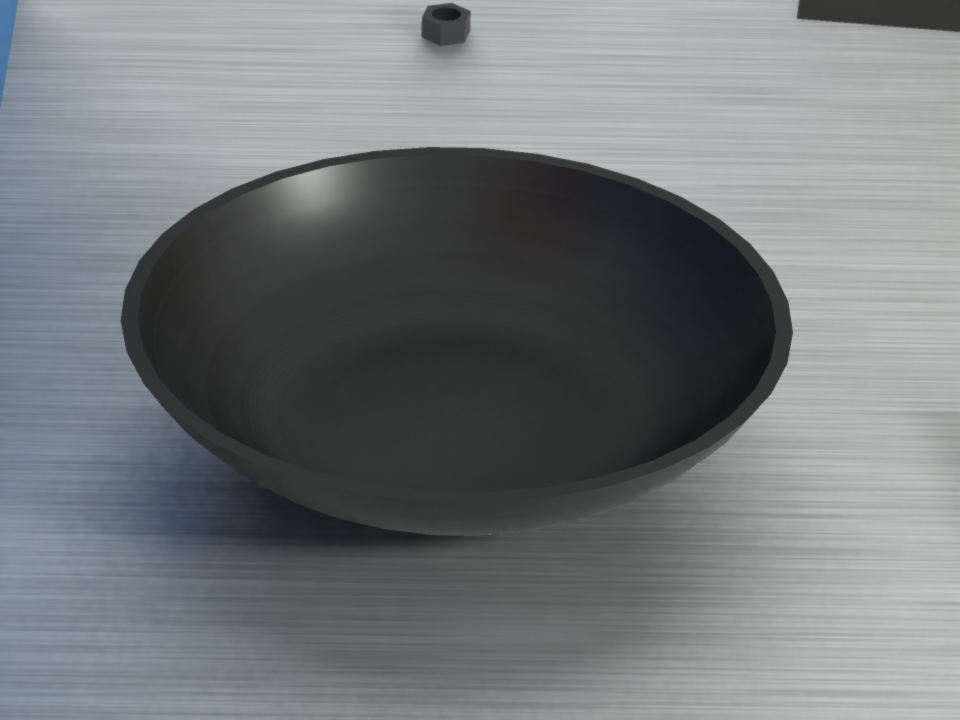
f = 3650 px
Tell me how far into the scene the nut at (446, 24) sits, measured from the camera. Answer: ~78.3cm
Tell me how far into the scene the bowl at (456, 336) sits, measured from the camera. Answer: ~68.0cm
Tell me how far into the scene the spot at (572, 27) sits, measured from the camera. Answer: ~79.5cm
Tell me how far into the scene the spot at (257, 339) sits, measured from the camera. Answer: ~66.9cm
Tell me how far into the scene the spot at (805, 317) sits, measured from the camera. Answer: ~69.6cm
Tell me how far into the scene the spot at (186, 378) sits, measured from the camera. Answer: ~64.5cm
